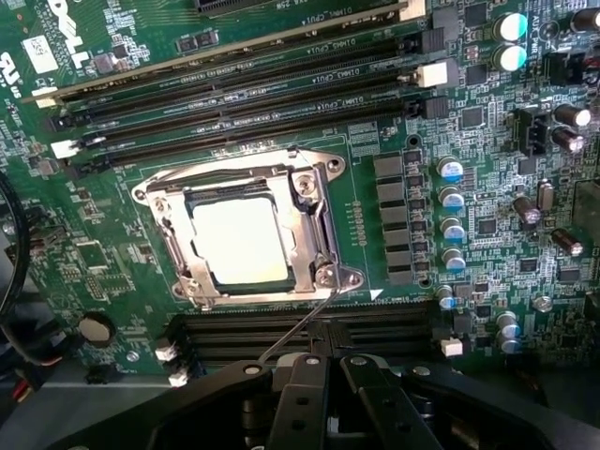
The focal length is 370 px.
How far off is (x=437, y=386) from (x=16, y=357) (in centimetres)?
29.6

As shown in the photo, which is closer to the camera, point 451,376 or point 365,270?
point 451,376

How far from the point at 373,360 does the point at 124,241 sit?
14.4 cm

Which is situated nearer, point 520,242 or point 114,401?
point 520,242

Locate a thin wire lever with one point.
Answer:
(284, 338)

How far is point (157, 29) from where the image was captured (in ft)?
0.466

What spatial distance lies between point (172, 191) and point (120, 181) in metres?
0.031

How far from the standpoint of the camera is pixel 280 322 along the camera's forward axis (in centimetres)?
19.1

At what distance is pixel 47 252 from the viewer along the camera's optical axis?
206 millimetres

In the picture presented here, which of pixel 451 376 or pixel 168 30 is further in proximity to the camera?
pixel 168 30

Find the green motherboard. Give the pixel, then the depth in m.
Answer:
(113, 271), 0.204 m

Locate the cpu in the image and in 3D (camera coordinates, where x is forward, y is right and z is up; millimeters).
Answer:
(239,241), at (170, -28, -6)

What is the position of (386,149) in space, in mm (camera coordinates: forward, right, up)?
(147, 35, 32)

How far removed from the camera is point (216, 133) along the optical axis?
15.4 cm

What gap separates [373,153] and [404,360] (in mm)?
108

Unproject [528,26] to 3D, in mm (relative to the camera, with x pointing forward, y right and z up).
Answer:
(121, 76, 67)

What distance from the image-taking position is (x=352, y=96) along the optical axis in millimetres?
139

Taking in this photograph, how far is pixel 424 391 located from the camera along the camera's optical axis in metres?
0.096

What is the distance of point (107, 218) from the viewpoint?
188mm

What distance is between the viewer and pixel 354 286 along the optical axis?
0.582 feet
